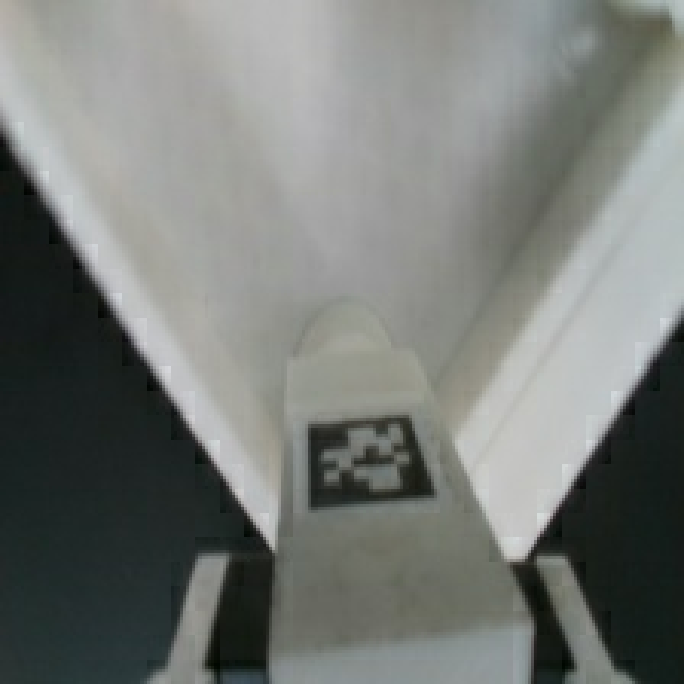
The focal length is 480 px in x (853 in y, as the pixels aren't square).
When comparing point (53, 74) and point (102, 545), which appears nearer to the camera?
point (53, 74)

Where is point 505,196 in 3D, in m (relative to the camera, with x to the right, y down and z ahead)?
(0.047, -0.023, 0.144)

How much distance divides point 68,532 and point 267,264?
3.08 inches

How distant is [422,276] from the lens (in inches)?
5.73

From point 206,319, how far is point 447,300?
0.072 metres

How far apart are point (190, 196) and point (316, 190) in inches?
1.40

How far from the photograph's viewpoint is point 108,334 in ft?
0.468

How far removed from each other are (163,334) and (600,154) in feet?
0.393

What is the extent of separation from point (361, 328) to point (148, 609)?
0.283 ft

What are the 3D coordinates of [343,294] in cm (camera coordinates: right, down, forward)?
(-0.1, -0.7, 14.4)

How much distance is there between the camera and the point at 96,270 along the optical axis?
0.113m

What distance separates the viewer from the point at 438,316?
14.7cm

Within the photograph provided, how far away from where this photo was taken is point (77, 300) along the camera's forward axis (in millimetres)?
141

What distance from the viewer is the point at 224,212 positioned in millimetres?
139

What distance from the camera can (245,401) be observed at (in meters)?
0.138

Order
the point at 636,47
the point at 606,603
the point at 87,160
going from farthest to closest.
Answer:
the point at 606,603
the point at 636,47
the point at 87,160

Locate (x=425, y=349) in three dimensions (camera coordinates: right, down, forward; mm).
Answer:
(24, 2, 149)

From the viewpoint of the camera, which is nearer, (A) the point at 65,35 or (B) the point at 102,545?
(A) the point at 65,35

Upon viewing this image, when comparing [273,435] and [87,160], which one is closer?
[87,160]

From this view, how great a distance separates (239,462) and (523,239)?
0.298 ft

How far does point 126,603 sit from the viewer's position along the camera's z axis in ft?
0.507

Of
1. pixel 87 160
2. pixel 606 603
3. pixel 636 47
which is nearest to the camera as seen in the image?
pixel 87 160

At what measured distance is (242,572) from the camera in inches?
3.18
